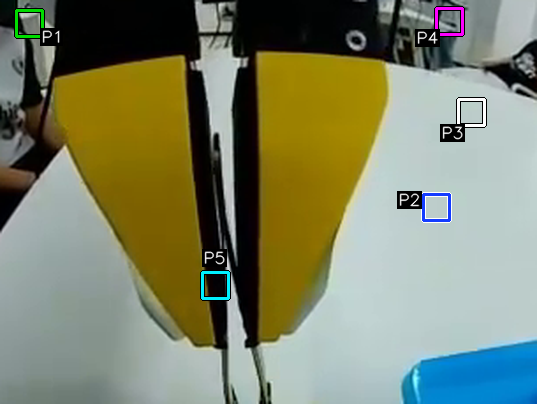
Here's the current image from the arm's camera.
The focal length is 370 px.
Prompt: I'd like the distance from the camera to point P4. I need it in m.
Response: 1.943 m

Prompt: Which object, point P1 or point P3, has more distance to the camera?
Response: Point P1

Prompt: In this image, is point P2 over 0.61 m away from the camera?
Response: Nope

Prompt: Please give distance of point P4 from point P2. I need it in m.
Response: 2.253 m

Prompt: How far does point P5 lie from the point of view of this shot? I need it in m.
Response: 0.060 m

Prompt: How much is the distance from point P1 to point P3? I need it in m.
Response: 3.256 m

